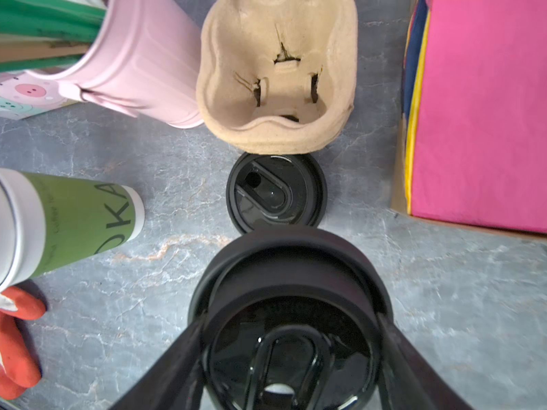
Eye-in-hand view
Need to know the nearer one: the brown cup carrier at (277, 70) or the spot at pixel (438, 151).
the spot at pixel (438, 151)

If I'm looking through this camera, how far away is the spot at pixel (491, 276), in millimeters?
171 mm

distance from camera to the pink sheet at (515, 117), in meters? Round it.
0.12 m

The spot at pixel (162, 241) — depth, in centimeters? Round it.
27 cm

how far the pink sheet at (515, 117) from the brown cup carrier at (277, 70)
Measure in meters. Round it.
0.16 m

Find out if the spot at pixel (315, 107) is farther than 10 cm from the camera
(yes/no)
yes

